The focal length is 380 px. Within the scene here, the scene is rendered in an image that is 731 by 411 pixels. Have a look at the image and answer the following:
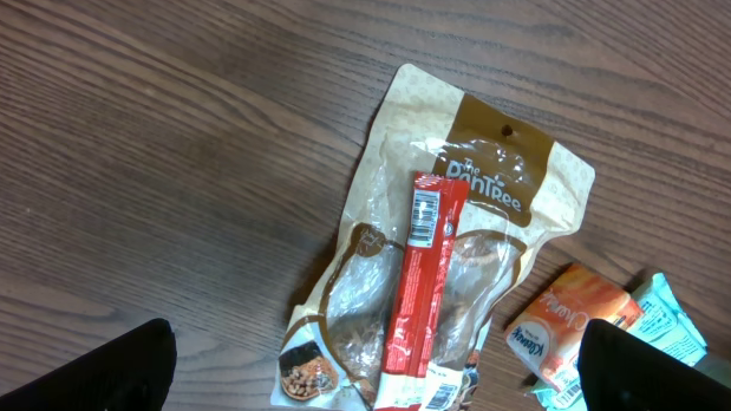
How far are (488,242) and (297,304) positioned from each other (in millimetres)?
132

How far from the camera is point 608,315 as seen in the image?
9.05 inches

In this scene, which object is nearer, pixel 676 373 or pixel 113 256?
pixel 676 373

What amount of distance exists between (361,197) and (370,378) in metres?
0.113

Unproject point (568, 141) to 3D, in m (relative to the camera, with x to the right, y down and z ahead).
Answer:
(0.138, -0.044, 0.258)

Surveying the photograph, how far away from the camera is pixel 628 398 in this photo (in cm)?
7.0

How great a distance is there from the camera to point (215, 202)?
9.42 inches

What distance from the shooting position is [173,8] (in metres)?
0.214

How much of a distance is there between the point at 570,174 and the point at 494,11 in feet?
0.381

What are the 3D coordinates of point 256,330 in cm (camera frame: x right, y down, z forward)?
(-7.4, 8.5, 26.1)

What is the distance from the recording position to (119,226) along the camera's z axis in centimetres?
23.6

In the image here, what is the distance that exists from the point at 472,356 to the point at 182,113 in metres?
0.241

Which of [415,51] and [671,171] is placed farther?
[671,171]

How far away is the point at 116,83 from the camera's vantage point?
0.218 meters

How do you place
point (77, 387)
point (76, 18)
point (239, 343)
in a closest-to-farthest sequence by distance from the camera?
point (77, 387) < point (76, 18) < point (239, 343)

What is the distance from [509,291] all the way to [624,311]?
7.1 cm

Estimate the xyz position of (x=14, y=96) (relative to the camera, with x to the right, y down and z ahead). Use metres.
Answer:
(-0.195, -0.061, 0.214)

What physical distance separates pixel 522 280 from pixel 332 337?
133 millimetres

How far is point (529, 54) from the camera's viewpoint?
0.243 metres

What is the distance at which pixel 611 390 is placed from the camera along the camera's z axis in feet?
0.245

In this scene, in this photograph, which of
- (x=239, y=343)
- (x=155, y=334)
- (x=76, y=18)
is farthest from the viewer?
(x=239, y=343)

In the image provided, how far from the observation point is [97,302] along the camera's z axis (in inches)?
9.63
